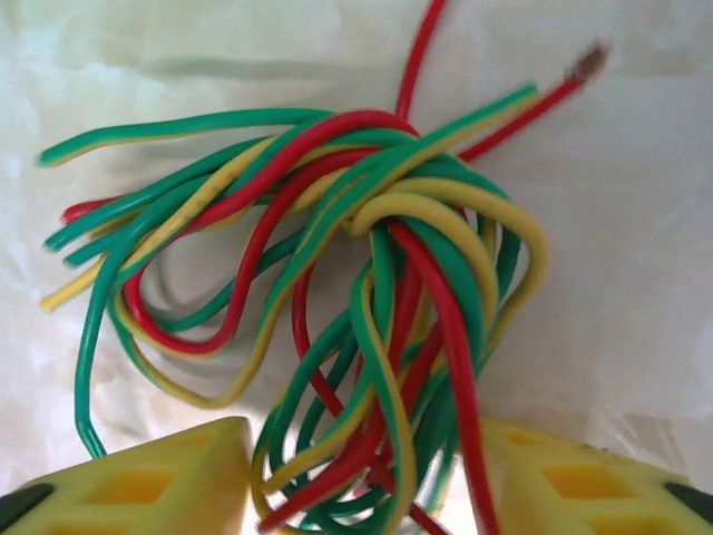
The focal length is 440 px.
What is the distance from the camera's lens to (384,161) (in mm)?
69

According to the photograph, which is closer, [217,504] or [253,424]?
[217,504]

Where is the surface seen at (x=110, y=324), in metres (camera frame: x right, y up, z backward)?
(-0.064, -0.014, -0.113)

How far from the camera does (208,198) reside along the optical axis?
8.0 centimetres

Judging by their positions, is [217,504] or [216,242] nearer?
[217,504]

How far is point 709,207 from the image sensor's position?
7.8cm

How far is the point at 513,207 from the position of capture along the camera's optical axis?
0.216 ft

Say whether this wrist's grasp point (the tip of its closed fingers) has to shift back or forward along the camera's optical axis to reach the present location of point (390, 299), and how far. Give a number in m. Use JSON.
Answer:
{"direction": "back", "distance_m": 0.022}

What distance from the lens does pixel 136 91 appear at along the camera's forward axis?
0.099 m

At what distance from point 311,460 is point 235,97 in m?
0.075

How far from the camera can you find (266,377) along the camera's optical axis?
0.345 feet

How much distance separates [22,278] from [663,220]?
5.96 inches

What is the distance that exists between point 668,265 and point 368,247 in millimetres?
57

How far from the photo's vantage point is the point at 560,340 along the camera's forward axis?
0.088 meters

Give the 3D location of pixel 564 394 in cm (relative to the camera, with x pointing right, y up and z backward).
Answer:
(4.3, -2.5, -9.0)

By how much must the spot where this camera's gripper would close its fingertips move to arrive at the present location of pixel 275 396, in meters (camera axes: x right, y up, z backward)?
(-0.020, 0.005, -0.012)

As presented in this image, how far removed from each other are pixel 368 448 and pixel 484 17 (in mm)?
80

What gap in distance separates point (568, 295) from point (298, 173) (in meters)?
0.057

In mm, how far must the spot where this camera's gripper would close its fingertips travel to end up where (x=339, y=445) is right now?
21

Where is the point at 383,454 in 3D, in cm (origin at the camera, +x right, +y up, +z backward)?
(0.5, -3.3, -7.9)

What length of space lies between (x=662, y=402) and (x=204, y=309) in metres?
0.099

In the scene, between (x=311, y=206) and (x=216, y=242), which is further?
(x=216, y=242)

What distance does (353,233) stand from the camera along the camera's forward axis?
0.072 m

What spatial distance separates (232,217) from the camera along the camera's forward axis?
0.084 m

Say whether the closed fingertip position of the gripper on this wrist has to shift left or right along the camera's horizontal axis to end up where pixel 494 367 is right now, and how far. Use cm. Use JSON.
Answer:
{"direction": "right", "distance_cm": 2.8}
